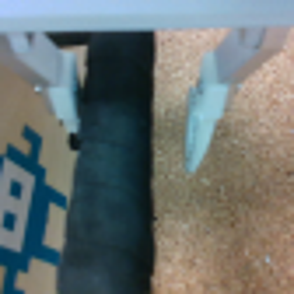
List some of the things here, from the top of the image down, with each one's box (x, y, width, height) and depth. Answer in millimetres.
black fabric roll: [60, 32, 94, 262]; 116 mm
cardboard box: [0, 66, 77, 228]; 205 mm

